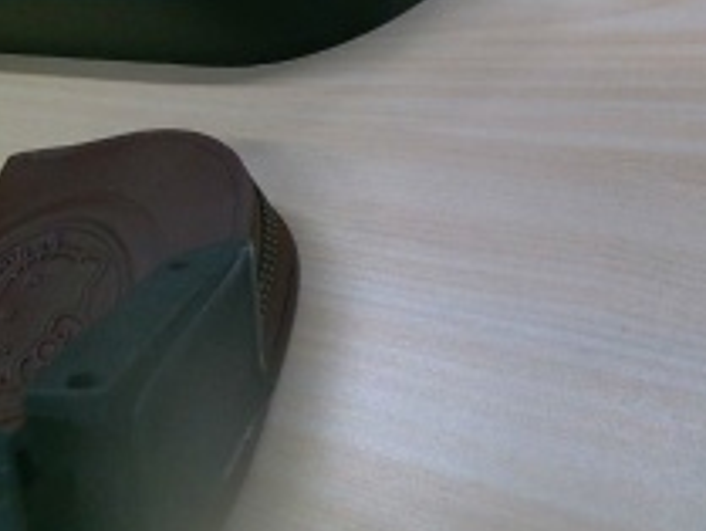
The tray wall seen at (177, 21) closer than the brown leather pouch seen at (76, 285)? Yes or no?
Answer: No
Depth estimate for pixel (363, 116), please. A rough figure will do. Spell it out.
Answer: Two hundred millimetres
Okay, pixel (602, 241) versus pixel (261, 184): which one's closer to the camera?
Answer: Pixel (602, 241)
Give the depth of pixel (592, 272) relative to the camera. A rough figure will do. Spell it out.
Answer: One hundred fifty-four millimetres
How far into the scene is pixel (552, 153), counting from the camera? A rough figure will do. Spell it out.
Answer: One hundred seventy-one millimetres
